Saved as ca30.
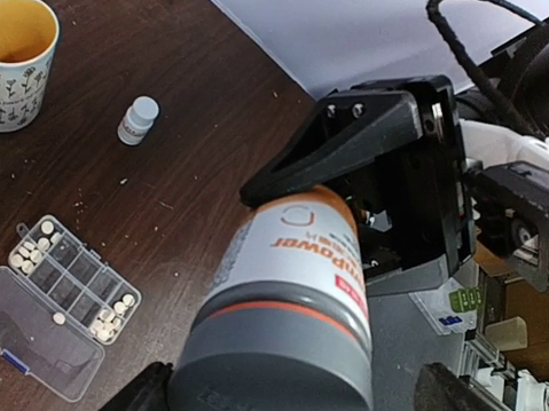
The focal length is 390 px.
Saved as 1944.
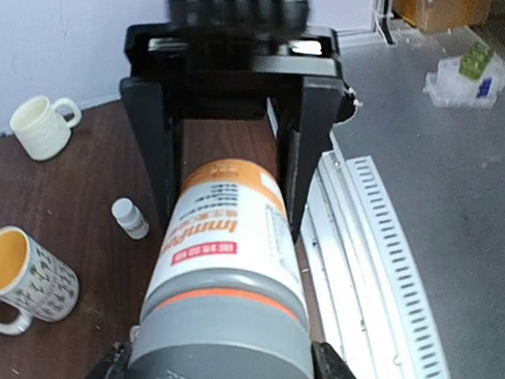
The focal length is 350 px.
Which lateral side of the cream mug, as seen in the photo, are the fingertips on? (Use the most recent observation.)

Right.

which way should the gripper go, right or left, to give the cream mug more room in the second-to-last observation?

Right.

